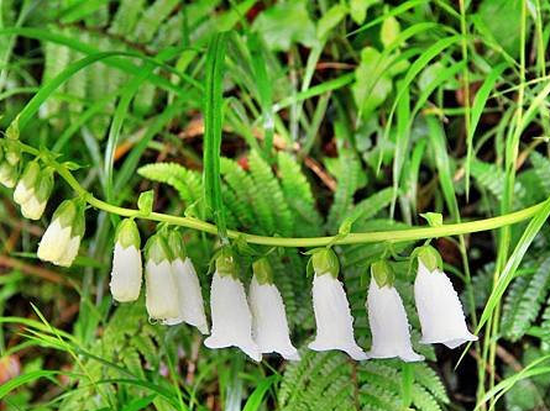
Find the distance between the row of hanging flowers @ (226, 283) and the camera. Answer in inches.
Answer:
~23.6 in
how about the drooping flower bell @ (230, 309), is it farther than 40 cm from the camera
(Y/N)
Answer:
Y
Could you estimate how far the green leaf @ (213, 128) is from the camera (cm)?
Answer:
~59.3 cm
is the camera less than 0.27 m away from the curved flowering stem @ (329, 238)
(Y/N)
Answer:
N
